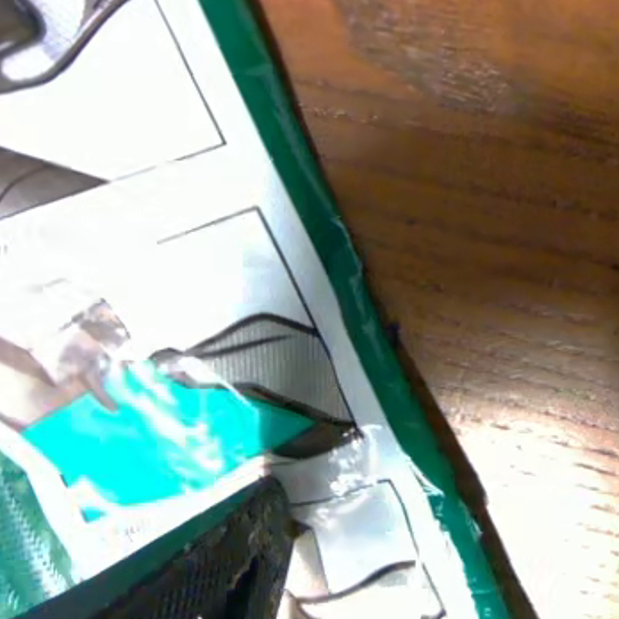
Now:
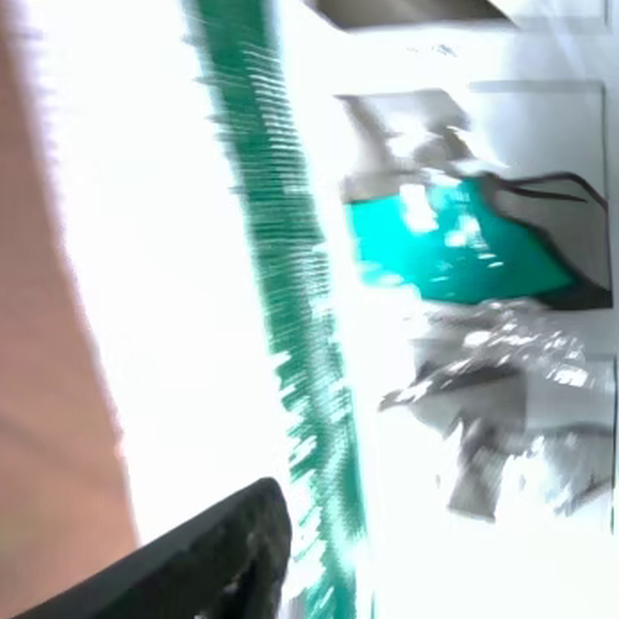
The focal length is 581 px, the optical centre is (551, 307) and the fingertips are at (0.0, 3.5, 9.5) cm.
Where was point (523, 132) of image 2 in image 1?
[184, 289]
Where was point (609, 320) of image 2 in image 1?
[365, 448]
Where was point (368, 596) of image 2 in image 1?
out of view
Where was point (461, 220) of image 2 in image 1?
[154, 405]
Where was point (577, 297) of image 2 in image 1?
[323, 435]
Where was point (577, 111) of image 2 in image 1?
[233, 244]
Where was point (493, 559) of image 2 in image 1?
out of view
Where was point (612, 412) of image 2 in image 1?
[412, 543]
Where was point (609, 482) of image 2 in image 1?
[442, 617]
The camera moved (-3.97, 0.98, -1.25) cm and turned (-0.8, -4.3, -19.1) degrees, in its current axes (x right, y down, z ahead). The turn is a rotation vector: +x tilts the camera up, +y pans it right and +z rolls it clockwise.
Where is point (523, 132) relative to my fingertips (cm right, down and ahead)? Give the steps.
Same point in image 1: (184, 289)
Lens distortion: small
Without the rotation = (184, 289) rotated by (0.8, 4.3, 19.1) degrees = (267, 175)
Disparity in x = 267 − 523 = -256 px
Pixels from centre = 267 − 551 = -284 px
Depth = (focal length × move right − pixels from centre × move ahead) / disparity = (581 × (-3.97) − (-284) × (-1.25)) / (-256) = (-2306.57 − 355) / (-256) = -2661.57 / (-256) = 10.4 cm
Right of the camera = (x − centre x) × depth / focal length = (523 − 551) × 10.4 / 581 = -0.5 cm
Down from the camera = (y − centre y) × depth / focal length = (132 − 307) × 10.4 / 581 = -3.1 cm
Offset = (right, down, depth) − fingertips = (-0.5, -3.1, 10.4) − (0.0, 3.5, 9.5) = (-0.5, -6.6, 0.9) cm
Between the fingers? no
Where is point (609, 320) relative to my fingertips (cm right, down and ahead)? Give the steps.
Same point in image 1: (365, 448)
Lens distortion: small
Without the rotation = (365, 448) rotated by (0.8, 4.3, 19.1) degrees = (378, 377)
Disparity in x = 378 − 609 = -231 px
Pixels from centre = 378 − 551 = -173 px
Depth = (focal length × move right − pixels from centre × move ahead) / disparity = (581 × (-3.97) − (-173) × (-1.25)) / (-231) = (-2306.57 − 216.25) / (-231) = -2522.82 / (-231) = 10.9 cm
Right of the camera = (x − centre x) × depth / focal length = (609 − 551) × 10.9 / 581 = 1.1 cm
Down from the camera = (y − centre y) × depth / focal length = (320 − 307) × 10.9 / 581 = 0.2 cm
Offset = (right, down, depth) − fingertips = (1.1, 0.2, 10.9) − (0.0, 3.5, 9.5) = (1.1, -3.3, 1.4) cm
Between the fingers? no
